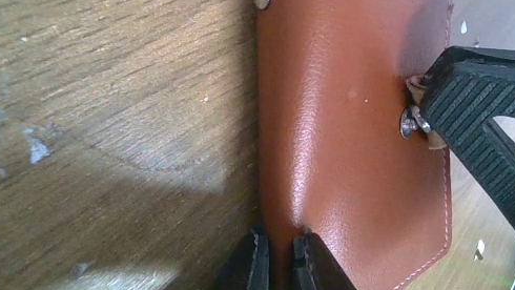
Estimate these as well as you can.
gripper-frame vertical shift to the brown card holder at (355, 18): 2.1 inches up.
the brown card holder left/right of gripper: Right.
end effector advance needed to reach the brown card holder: 0.5 inches.
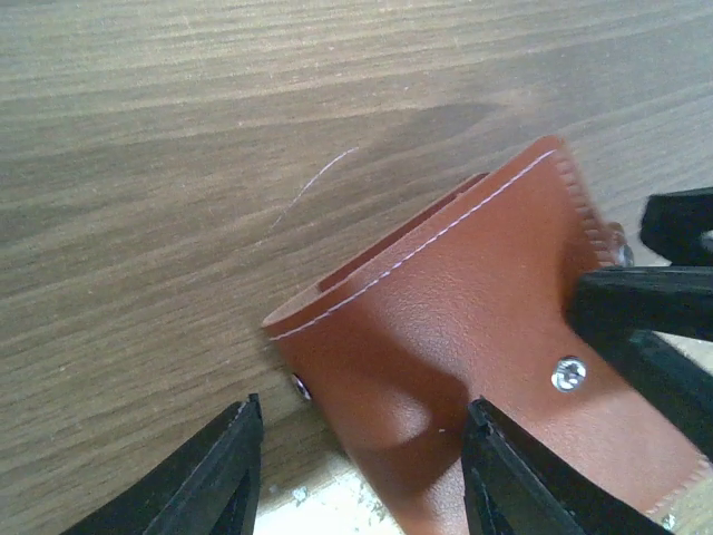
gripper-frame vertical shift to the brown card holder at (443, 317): 0.9 inches up.
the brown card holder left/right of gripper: Right.
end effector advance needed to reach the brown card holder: 0.3 inches.
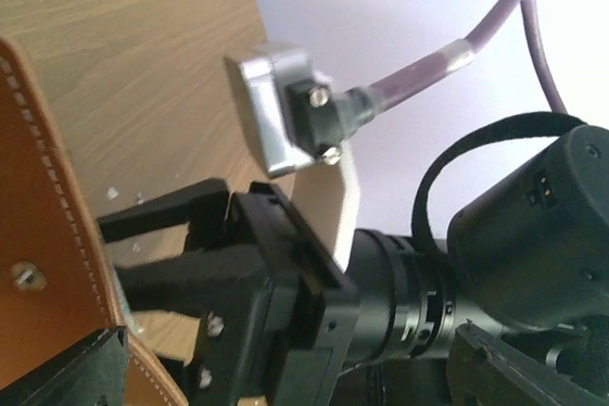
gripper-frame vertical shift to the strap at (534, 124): 1.2 inches up.
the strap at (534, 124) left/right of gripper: Right.
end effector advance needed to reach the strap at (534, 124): 3.2 inches.
